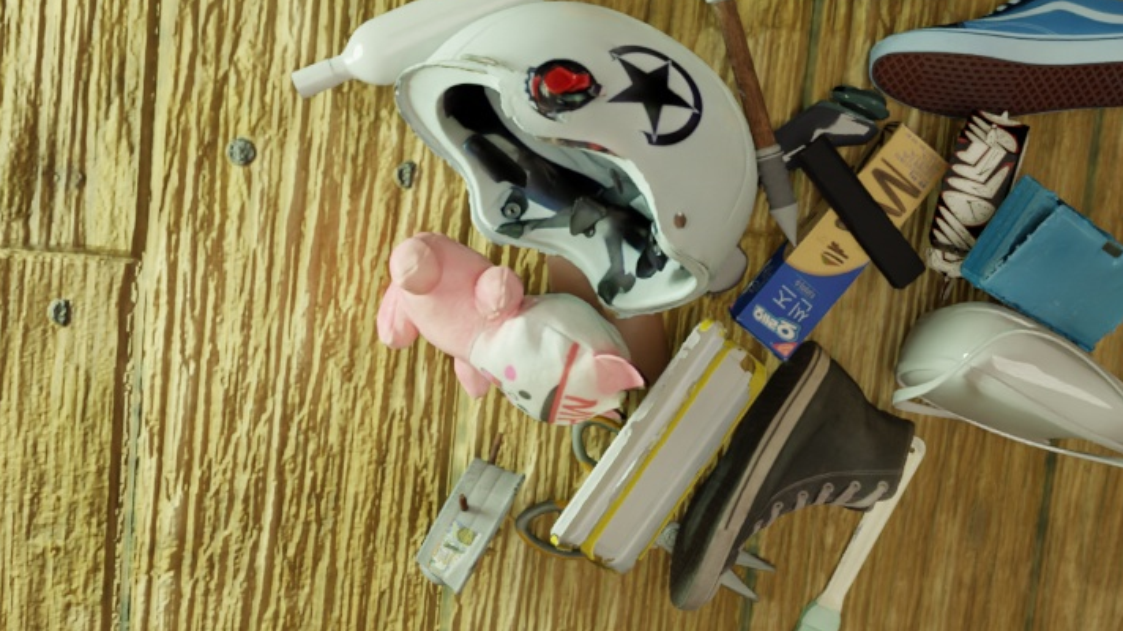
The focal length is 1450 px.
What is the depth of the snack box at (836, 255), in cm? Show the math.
Edges: (924, 142), (754, 338)
True size ~ 20.8 cm
Size in the image = sqrt((924 - 754)**2 + (338 - 142)**2) = 259 px
Depth = focal length * true size / size in the image = 1450 * 20.8 / 259 = 116.4 cm
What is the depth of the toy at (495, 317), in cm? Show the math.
Edges: (388, 266), (644, 386)
True size ~ 21.5 cm
Size in the image = sqrt((644 - 388)**2 + (386 - 266)**2) = 283 px
Depth = focal length * true size / size in the image = 1450 * 21.5 / 283 = 110.2 cm
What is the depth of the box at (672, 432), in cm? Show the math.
Edges: (737, 344), (584, 557)
True size ~ 20.5 cm
Size in the image = sqrt((737 - 584)**2 + (557 - 344)**2) = 262 px
Depth = focal length * true size / size in the image = 1450 * 20.5 / 262 = 113.5 cm
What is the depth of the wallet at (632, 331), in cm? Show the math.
Edges: (547, 256), (666, 365)
True size ~ 13.0 cm
Size in the image = sqrt((666 - 547)**2 + (365 - 256)**2) = 161 px
Depth = focal length * true size / size in the image = 1450 * 13.0 / 161 = 117.1 cm
